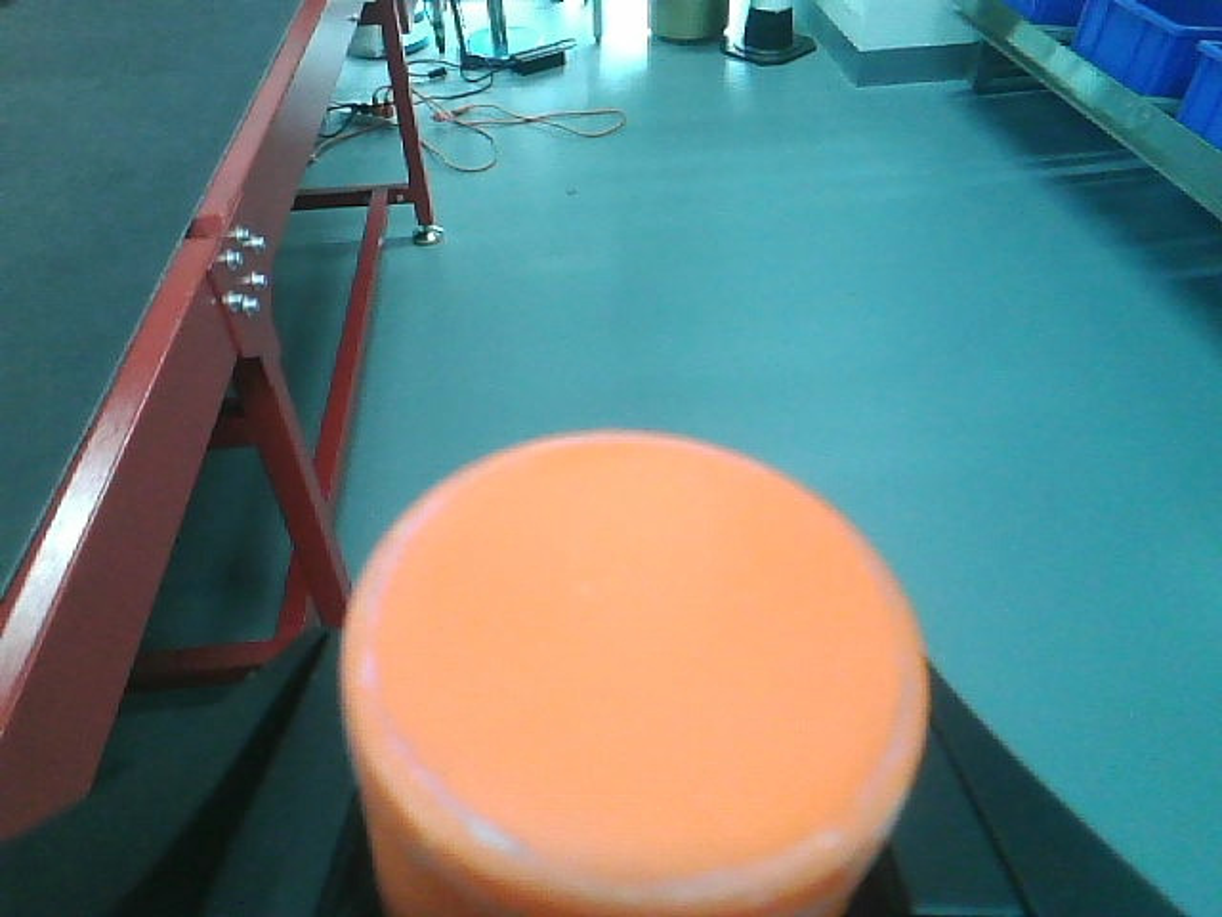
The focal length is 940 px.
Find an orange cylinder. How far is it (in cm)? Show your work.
Location: (629, 648)
Edges: (340, 674), (927, 674)
Size in pixels = 927 − 340 = 587 px
Physical size ≈ 4.8 cm
Depth = focal length × physical size ÷ size in pixels = 940 × 4.8 ÷ 587 = 7.7 cm
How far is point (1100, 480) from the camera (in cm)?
159.6
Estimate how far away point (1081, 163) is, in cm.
245.3
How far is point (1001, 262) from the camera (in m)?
2.12
